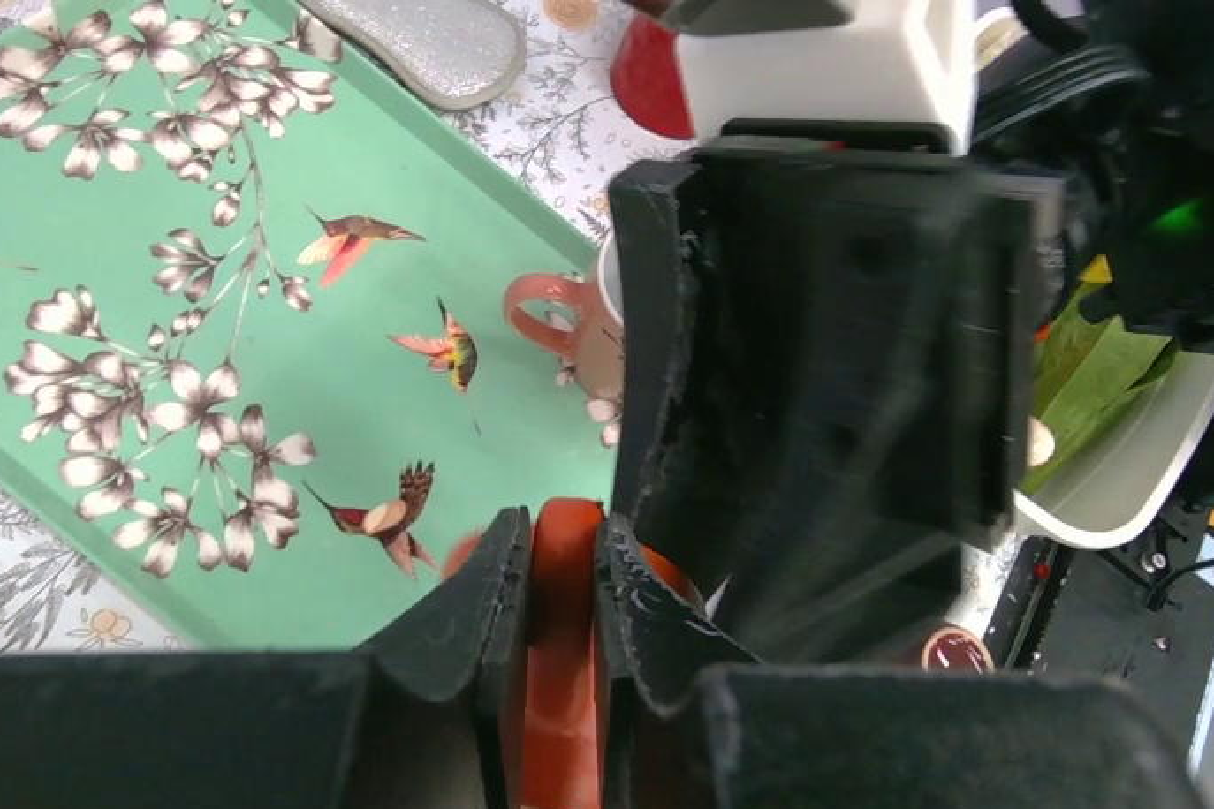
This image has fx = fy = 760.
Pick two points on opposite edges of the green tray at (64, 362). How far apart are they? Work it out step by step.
Real size ≈ 32.0 cm
Edges: (47, 522), (400, 90)
Apparent size = sqrt((400 - 47)^2 + (522 - 90)^2) = 558 px
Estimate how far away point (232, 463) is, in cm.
38.8
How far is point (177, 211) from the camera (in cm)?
42.1
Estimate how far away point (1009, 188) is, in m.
0.119
